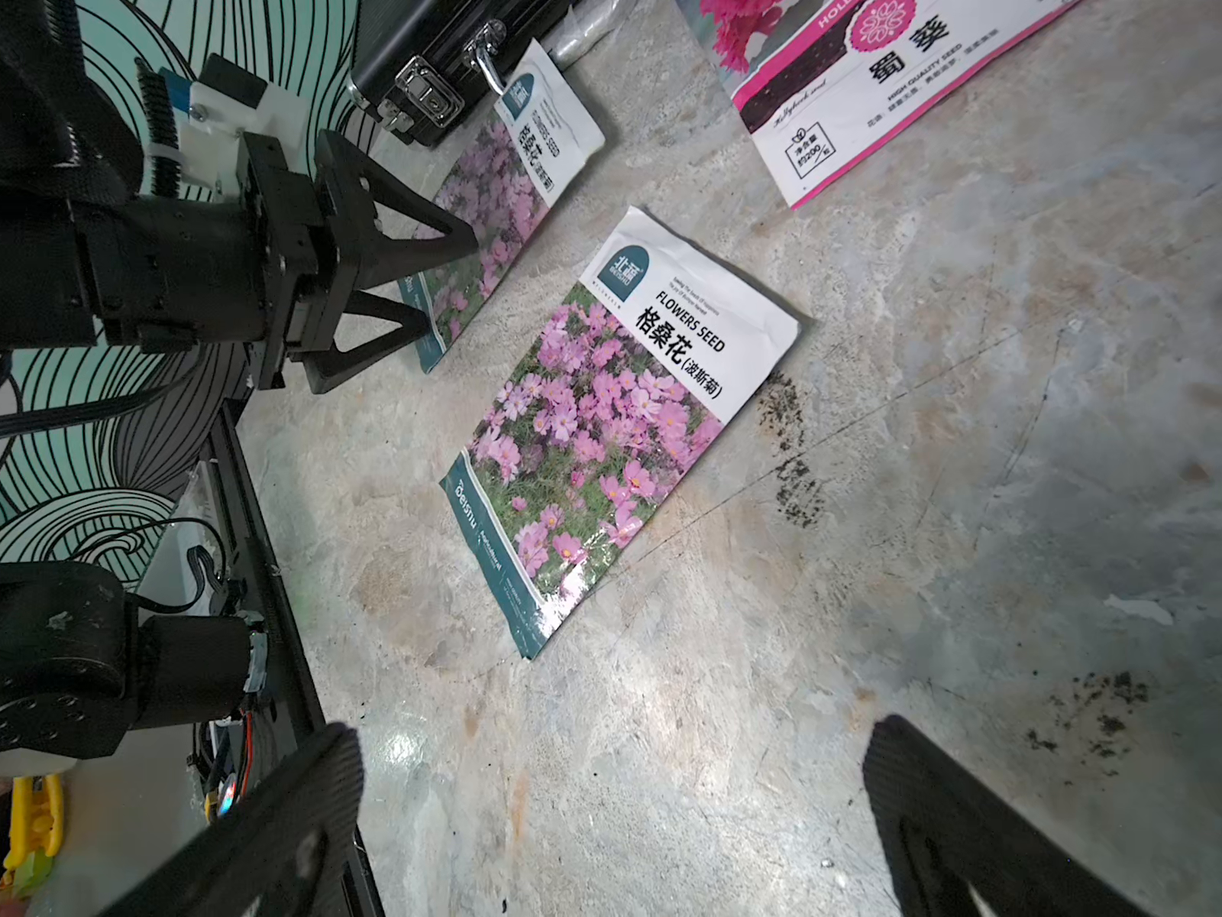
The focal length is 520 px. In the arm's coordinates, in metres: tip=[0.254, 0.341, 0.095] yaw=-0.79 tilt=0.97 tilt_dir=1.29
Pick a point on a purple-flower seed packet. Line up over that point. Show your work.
Purple-flower seed packet: at (617, 414)
Going straight down, the gripper lands at: (763, 709)
Error right in the picture ≈ -0.051 m
Error up in the picture ≈ 0.106 m
Picture right, in the arm's axes = (cos(yaw), sin(yaw)) = (cos(-0.79), sin(-0.79)) = (0.704, -0.710)
Picture up, in the arm's axes = (-sin(yaw), cos(yaw)) = (0.710, 0.704)
Move = error right × picture right + error up × picture up = -0.051 × (0.704, -0.710) + 0.106 × (0.710, 0.704) = (0.039, 0.111) m
Target = tip + move = (0.254, 0.341) + (0.039, 0.111) = (0.293, 0.452) m
Distance to move = √(0.039² + 0.111²) = 0.118 m
Lined up already (within 0.02 m)? 0.118 ≥ 0.02, so no
